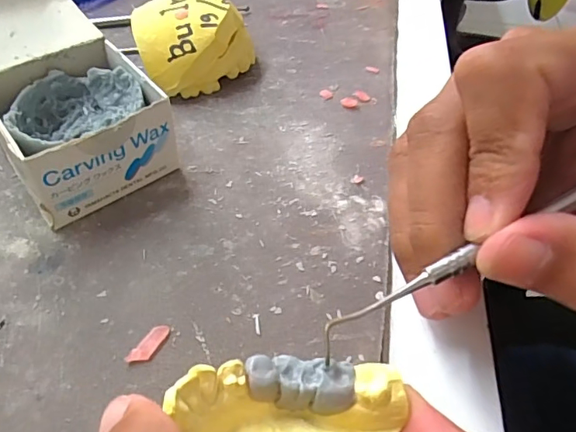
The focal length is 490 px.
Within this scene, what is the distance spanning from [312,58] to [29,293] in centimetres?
17.6

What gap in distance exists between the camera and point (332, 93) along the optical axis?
233mm

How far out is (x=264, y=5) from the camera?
0.292m

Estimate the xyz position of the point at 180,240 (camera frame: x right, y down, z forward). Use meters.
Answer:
(-0.038, 0.008, 0.171)

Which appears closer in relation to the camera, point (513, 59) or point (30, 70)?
point (513, 59)

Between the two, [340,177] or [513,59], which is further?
[340,177]

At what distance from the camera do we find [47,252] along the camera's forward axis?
164 millimetres

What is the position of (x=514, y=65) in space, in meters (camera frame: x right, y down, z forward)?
(0.053, -0.036, 0.119)

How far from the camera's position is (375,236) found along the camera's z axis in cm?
17.8

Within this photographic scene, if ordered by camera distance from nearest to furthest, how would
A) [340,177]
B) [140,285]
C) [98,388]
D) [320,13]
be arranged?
[98,388], [140,285], [340,177], [320,13]

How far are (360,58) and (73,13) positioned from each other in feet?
0.471

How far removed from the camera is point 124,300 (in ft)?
0.507

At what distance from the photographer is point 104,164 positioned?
164mm

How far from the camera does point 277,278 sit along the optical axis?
165mm

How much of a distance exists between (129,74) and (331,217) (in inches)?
3.73

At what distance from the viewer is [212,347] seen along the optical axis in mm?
147

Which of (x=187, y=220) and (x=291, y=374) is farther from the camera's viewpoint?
(x=187, y=220)

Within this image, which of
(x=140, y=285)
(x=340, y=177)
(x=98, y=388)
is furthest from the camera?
(x=340, y=177)

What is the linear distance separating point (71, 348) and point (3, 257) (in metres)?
0.045

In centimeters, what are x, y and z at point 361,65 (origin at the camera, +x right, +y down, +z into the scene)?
(3.7, -7.8, 25.1)

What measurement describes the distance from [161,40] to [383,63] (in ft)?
0.374

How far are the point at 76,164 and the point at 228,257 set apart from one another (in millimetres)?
60

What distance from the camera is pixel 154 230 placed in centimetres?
17.3
